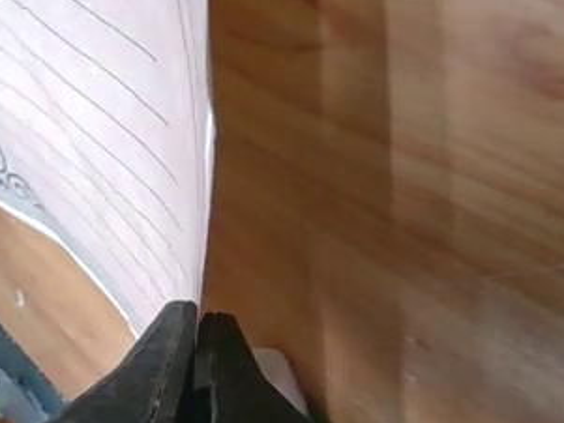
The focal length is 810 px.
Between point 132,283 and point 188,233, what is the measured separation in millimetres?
58

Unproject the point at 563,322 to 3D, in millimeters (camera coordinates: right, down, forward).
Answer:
(35, 14, 102)

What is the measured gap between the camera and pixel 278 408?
9.4cm

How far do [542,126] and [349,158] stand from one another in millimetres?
35

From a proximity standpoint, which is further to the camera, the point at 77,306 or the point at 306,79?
the point at 77,306

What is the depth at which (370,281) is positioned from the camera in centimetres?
13.4

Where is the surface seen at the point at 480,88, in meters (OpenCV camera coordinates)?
(0.022, -0.014, 0.091)

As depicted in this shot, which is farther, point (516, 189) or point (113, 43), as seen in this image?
point (113, 43)

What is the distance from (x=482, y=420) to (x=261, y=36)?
0.07m

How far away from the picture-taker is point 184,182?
0.17 m

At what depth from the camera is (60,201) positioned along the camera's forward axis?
241 mm

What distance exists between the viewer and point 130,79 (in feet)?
0.53

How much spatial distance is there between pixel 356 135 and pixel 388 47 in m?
0.02

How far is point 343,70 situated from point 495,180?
0.082 ft

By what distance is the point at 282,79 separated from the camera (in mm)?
120

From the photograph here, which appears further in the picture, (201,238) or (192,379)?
(201,238)

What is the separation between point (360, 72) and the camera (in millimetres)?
105

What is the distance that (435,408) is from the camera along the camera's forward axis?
5.53 inches

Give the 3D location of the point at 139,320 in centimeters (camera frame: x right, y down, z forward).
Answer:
(-4.2, 3.3, 23.6)

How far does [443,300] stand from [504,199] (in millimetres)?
26

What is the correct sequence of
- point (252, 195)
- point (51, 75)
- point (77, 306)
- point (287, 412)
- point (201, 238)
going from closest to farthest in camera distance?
point (287, 412) → point (252, 195) → point (201, 238) → point (51, 75) → point (77, 306)

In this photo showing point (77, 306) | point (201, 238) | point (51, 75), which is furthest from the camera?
point (77, 306)

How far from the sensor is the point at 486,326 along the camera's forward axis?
4.54 inches
